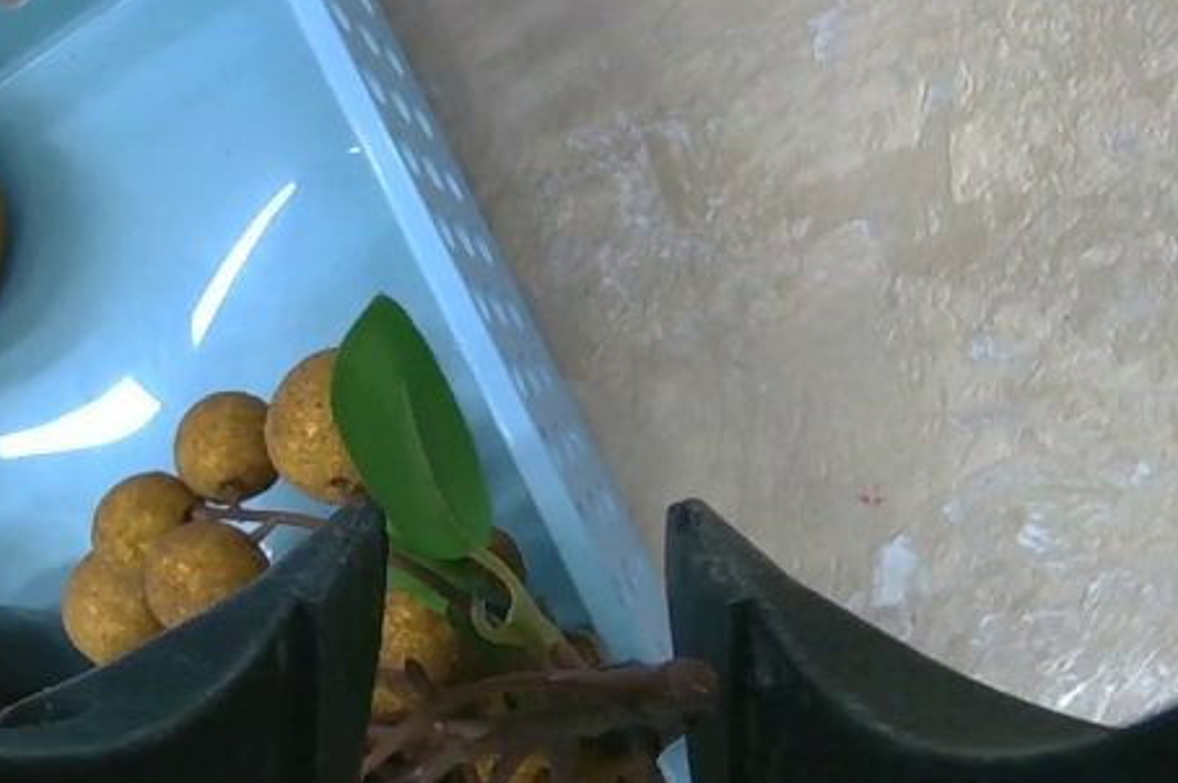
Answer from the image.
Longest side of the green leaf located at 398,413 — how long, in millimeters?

~38 millimeters

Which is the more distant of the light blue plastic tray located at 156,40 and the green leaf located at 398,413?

the light blue plastic tray

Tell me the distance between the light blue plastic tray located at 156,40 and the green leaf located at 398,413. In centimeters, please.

~15 centimeters

